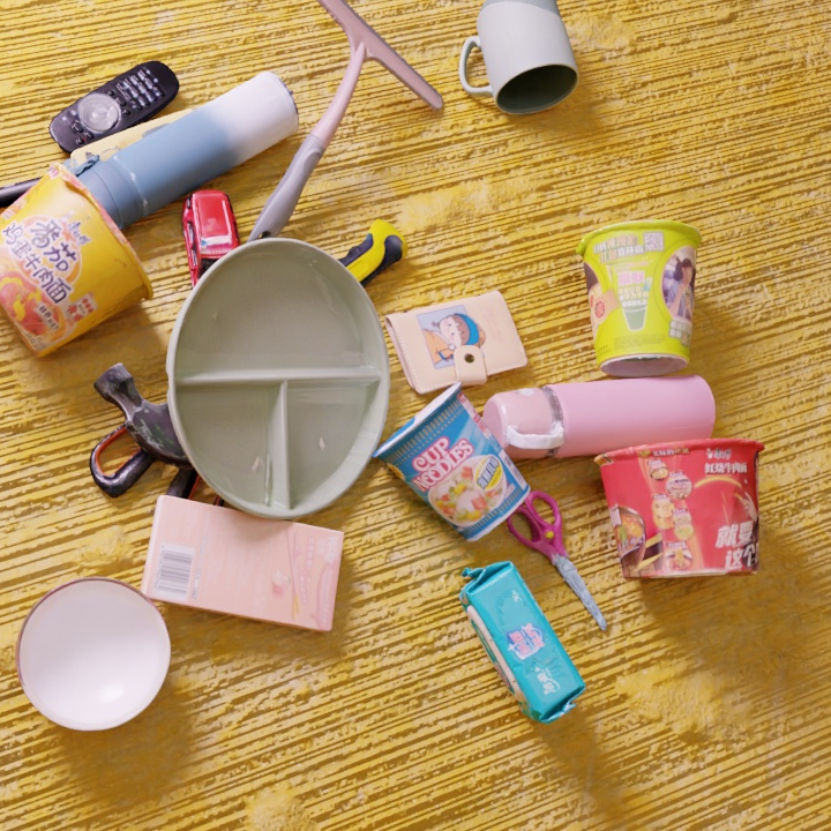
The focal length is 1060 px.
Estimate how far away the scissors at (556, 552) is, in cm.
92.2
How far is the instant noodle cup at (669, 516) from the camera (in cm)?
89.4
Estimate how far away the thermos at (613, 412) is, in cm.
93.5
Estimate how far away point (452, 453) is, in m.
0.85
